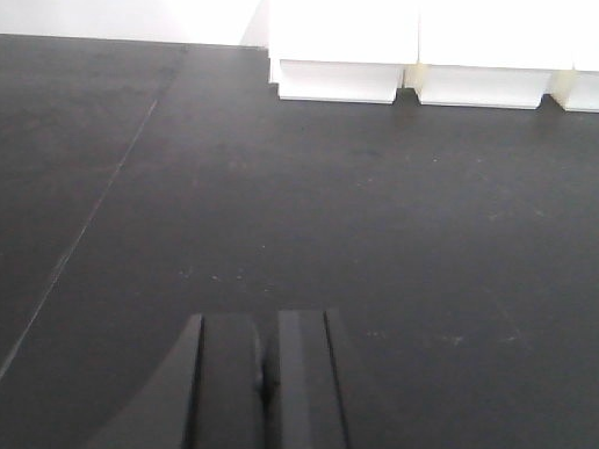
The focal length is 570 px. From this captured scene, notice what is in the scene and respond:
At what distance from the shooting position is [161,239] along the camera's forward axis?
406 mm

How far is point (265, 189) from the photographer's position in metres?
0.472

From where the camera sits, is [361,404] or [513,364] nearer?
[361,404]

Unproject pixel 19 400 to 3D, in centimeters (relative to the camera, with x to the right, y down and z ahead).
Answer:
(-14.1, 8.9, 28.5)

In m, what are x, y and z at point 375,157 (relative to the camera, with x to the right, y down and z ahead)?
(0.070, -0.062, 0.533)

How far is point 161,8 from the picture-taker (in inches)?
31.36

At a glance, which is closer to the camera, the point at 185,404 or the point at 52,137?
the point at 185,404

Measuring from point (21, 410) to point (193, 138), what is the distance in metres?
0.321

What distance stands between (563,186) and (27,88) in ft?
1.832

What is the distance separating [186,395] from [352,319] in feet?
0.888

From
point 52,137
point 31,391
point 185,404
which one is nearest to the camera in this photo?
point 185,404

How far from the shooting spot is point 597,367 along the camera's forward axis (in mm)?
334

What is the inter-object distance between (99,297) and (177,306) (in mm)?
50

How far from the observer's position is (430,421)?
0.961 ft

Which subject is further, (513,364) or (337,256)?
(337,256)

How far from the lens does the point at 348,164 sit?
0.519 meters

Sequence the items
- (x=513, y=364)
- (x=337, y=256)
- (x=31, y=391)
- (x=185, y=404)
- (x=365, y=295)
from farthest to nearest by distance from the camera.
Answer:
(x=337, y=256) → (x=365, y=295) → (x=513, y=364) → (x=31, y=391) → (x=185, y=404)

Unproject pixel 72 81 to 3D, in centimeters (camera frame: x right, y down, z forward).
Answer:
(-26.5, -16.7, 65.7)

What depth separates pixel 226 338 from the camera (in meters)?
0.102

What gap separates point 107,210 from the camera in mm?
433

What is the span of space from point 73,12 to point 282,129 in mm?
428

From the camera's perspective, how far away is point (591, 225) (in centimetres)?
45.8

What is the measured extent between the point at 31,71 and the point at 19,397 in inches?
20.07
